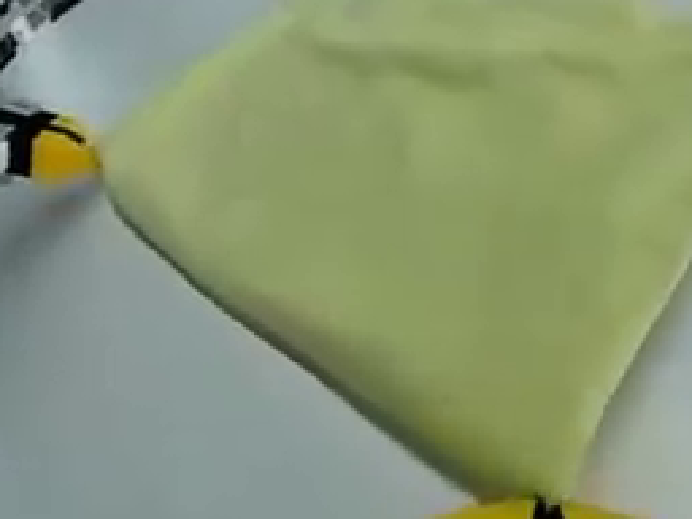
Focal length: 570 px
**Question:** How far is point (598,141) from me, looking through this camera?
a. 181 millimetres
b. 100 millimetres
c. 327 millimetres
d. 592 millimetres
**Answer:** a. 181 millimetres

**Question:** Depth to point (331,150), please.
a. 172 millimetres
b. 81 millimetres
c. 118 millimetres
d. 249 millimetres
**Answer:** d. 249 millimetres

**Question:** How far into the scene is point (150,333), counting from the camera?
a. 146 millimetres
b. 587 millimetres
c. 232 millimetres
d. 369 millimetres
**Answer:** c. 232 millimetres

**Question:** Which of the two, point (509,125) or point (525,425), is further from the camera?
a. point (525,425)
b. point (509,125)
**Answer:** b. point (509,125)

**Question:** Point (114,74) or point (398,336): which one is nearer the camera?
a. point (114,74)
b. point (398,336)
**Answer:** b. point (398,336)

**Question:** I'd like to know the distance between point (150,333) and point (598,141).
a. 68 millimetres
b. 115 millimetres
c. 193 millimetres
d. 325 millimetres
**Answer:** c. 193 millimetres

